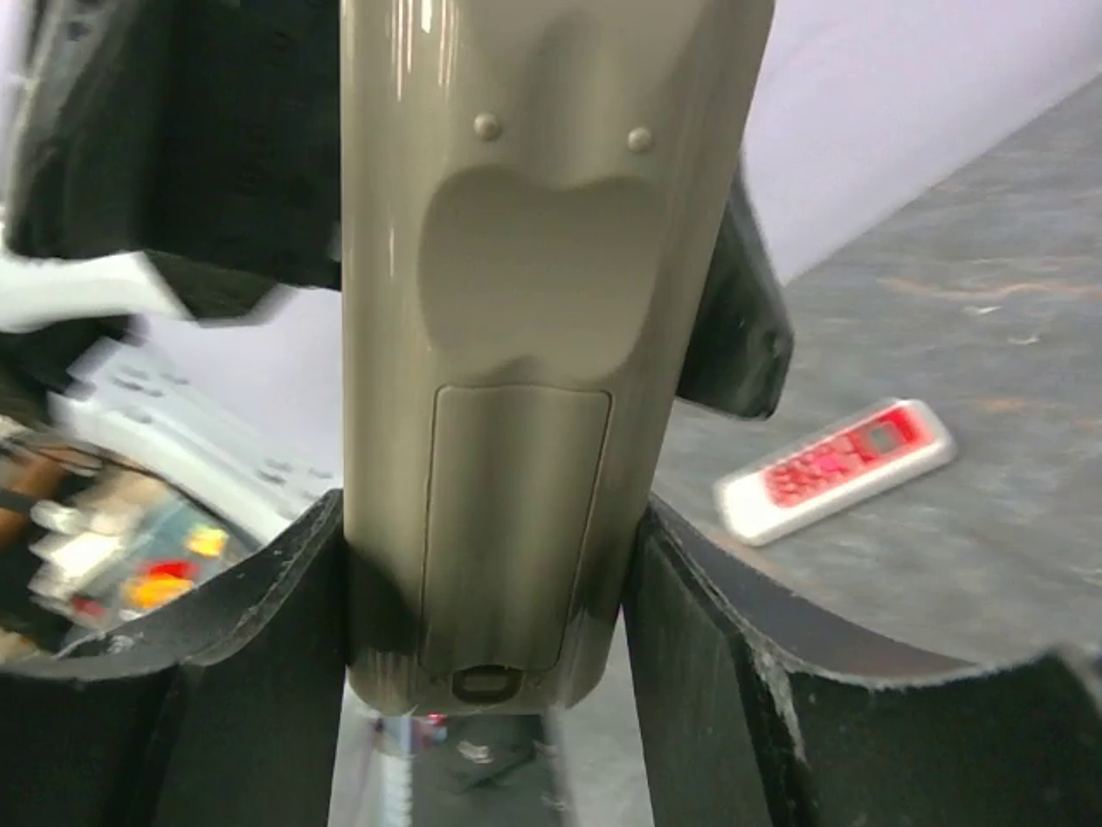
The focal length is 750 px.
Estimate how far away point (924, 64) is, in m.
0.678
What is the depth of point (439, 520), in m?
0.113
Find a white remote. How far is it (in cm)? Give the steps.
Pixel: (866, 456)
Endpoints: (725, 520), (939, 421)
Apparent size = √((939 − 725)² + (520 − 421)²) = 236 px
Physical size ≈ 14.1 cm
Distance from the camera = focal length × physical size ÷ apparent size = 750 × 14.1 ÷ 236 = 44.8 cm
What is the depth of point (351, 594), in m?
0.125
